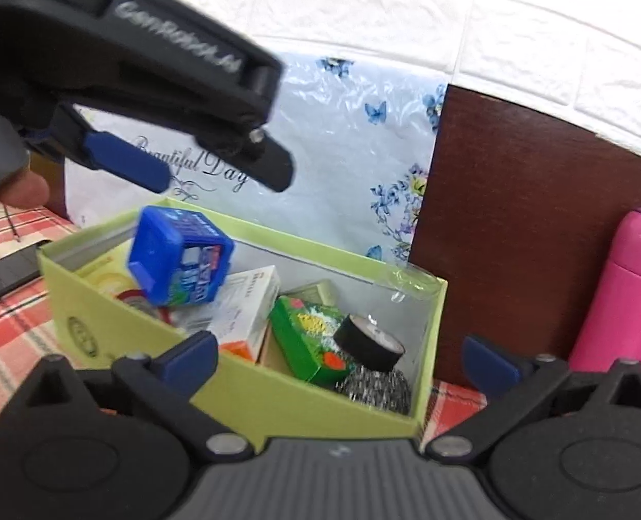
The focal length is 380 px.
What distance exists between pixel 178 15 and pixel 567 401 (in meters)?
0.12

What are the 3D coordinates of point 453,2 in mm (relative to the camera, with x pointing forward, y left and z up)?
(247, -107, 209)

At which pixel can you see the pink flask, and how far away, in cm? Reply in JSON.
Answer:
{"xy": [636, 289], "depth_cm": 19.4}

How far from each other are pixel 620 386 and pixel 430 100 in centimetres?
24.6

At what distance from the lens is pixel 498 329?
29.3 cm

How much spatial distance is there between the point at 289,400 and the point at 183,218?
15.1 centimetres

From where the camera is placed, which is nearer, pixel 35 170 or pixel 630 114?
pixel 630 114

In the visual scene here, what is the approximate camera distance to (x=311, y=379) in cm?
22.1

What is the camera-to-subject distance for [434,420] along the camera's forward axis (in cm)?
26.8

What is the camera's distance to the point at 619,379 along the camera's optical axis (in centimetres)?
6.7

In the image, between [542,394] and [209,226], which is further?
[209,226]

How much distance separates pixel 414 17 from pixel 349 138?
119mm

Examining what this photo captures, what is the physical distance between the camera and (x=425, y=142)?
27.4 centimetres

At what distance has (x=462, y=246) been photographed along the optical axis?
11.29 inches

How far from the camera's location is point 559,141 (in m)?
0.23

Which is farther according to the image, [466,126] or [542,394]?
[466,126]

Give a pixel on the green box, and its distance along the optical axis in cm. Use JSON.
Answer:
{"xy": [245, 402], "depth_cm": 19.0}

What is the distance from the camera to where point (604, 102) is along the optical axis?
22.5 cm

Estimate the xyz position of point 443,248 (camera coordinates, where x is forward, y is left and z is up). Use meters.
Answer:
(0.294, -0.097, 0.008)
